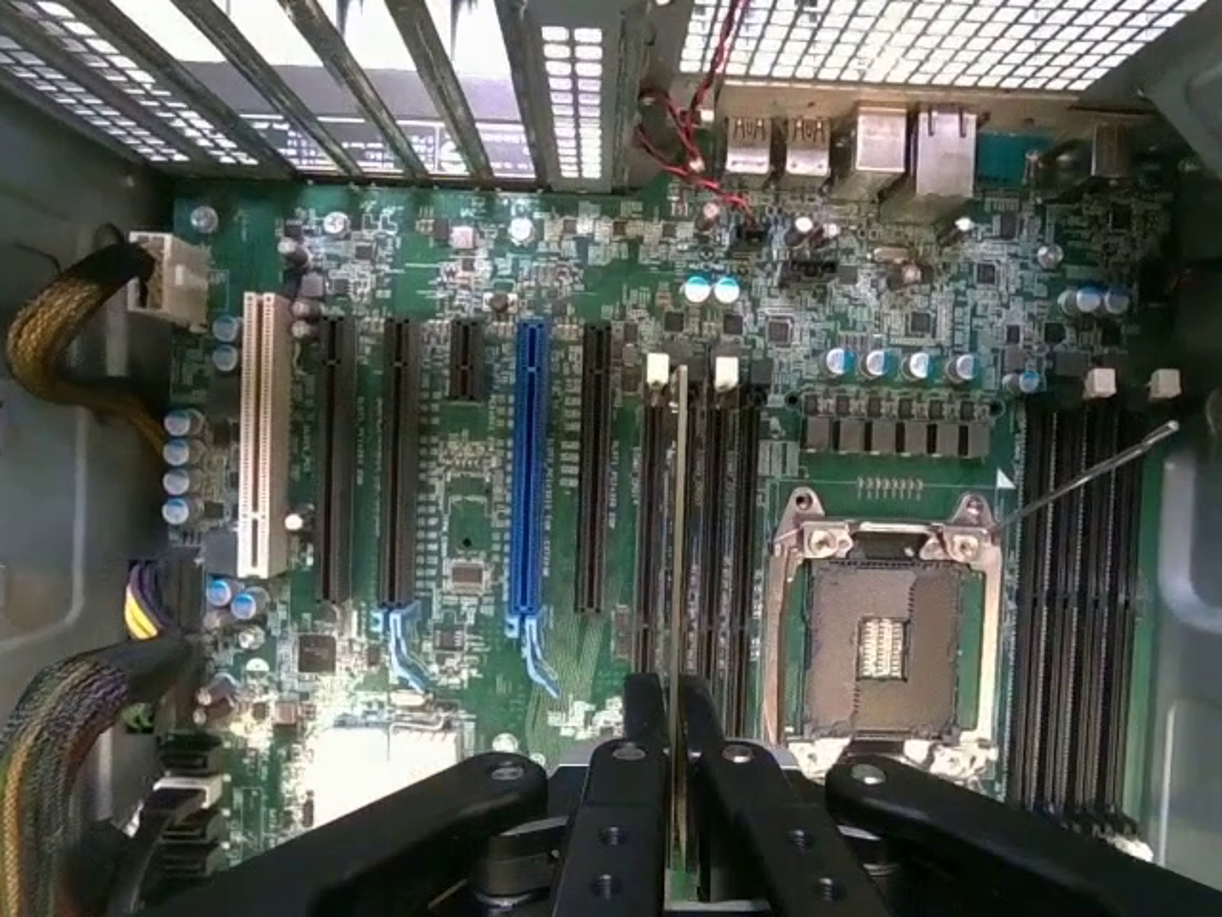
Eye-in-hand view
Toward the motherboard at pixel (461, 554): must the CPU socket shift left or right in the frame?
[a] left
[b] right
[a] left
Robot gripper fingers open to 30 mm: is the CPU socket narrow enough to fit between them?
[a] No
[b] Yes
[a] No
